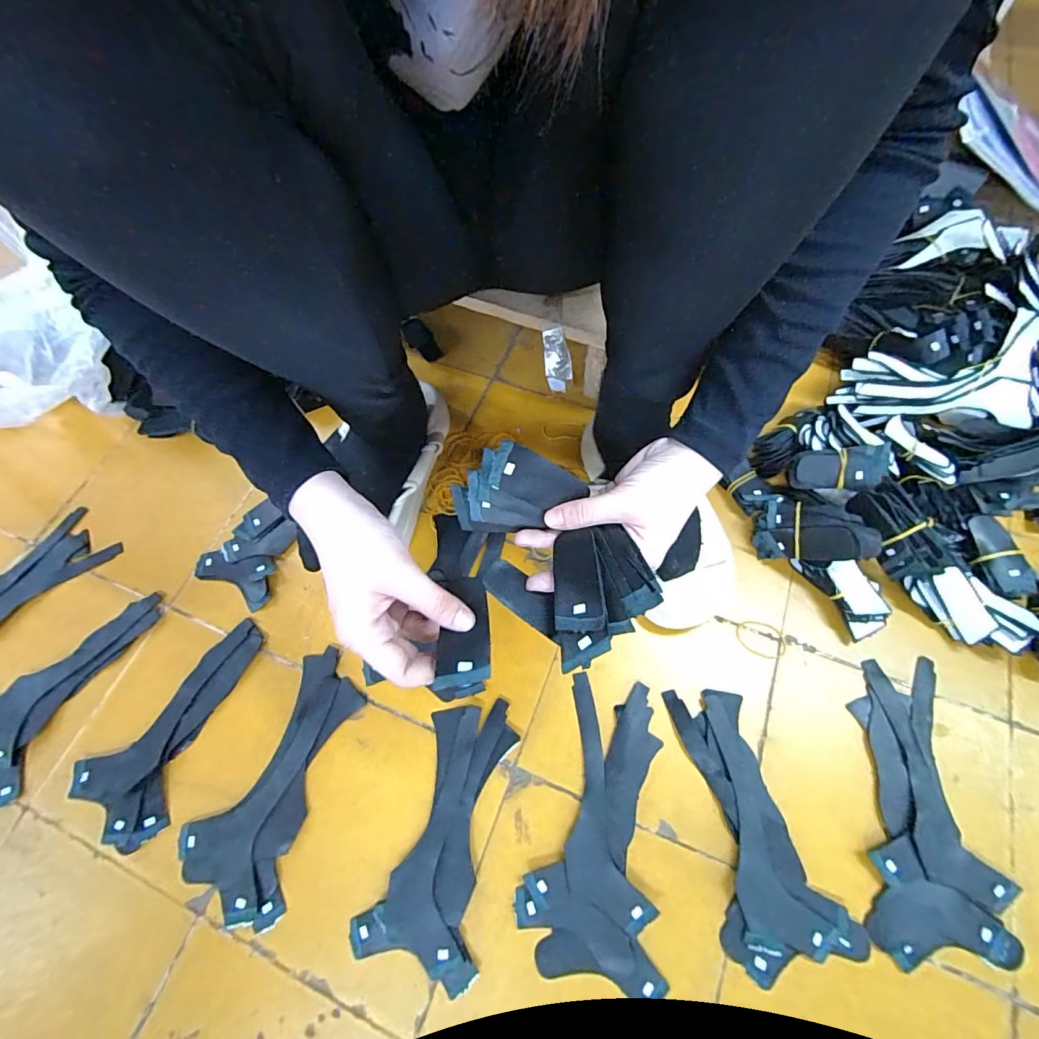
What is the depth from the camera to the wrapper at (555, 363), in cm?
52.4
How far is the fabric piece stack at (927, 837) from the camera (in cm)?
40.3
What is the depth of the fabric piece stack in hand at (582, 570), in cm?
30.2
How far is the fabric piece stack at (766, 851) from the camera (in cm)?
40.1
